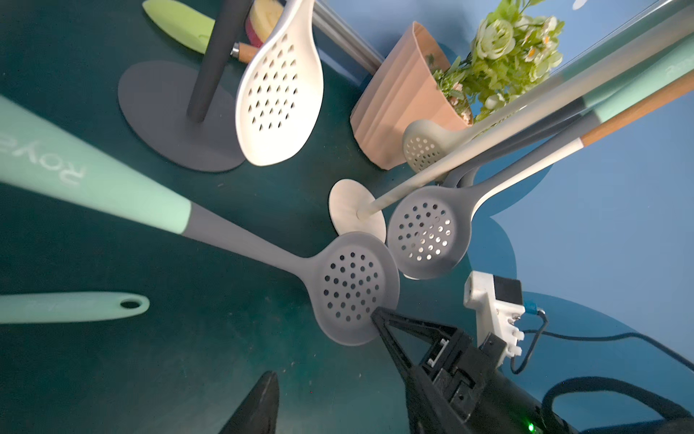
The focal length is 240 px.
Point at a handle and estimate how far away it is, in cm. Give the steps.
Position in the image: (61, 306)
Edges: (74, 292), (75, 321)
Apparent span = √((75 - 74)² + (321 - 292)²) = 29 px
Physical span ≈ 2.0 cm
Depth = focal length · physical span / apparent span = 240 · 2.0 / 29 = 16.6 cm
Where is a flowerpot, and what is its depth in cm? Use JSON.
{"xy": [401, 98], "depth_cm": 41.3}
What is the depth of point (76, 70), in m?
0.229
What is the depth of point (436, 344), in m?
0.219
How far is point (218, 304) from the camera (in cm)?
24.6
